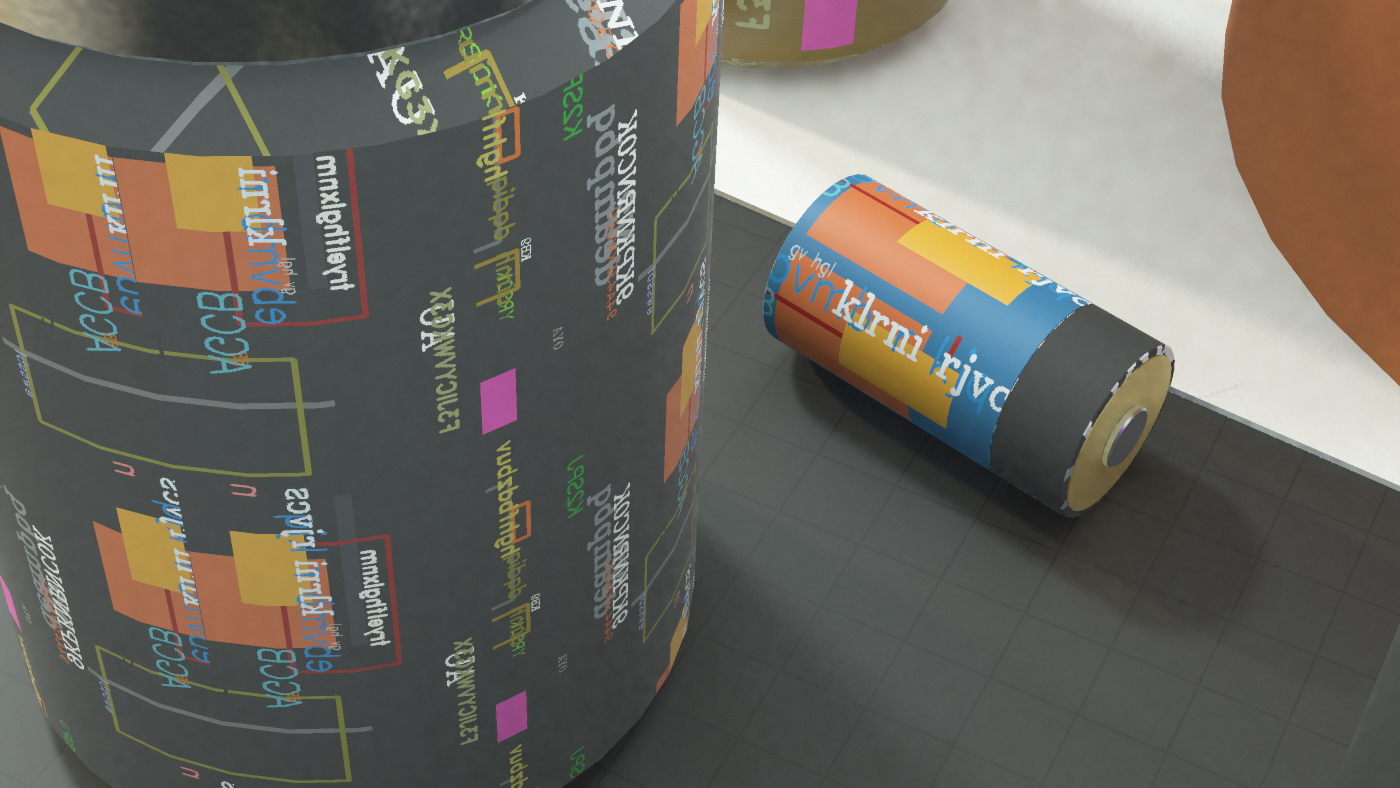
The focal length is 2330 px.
Along the viewing direction, how far away is the spot at (0,600)?
A) 0.295 m
B) 0.698 m
C) 1.075 m
D) 0.454 m
Answer:
A)
what is distance of the spot at (669,632) to the camera
A) 0.129 m
B) 0.060 m
C) 0.277 m
D) 0.028 m
Answer:
C)
The battery seen at (967,343) is how far from the camera?
A) 0.080 m
B) 0.041 m
C) 0.301 m
D) 0.155 m
Answer:
C)
The spot at (853,150) is how far from the battery seen at (967,343)?
A) 0.105 m
B) 0.068 m
Answer:
B)
Please verify whether the lens is less than 0.11 m from the spot at (323,637).
A) Yes
B) No
Answer:
B)
Depth to the spot at (1169,23), please.
A) 0.057 m
B) 0.384 m
C) 0.204 m
D) 0.108 m
Answer:
B)
Say the depth of the spot at (79,78).
A) 0.088 m
B) 0.190 m
Answer:
B)
Could you tell me how far apart the spot at (669,632) and the spot at (323,637) really are?
A) 0.114 m
B) 0.079 m
C) 0.054 m
Answer:
C)
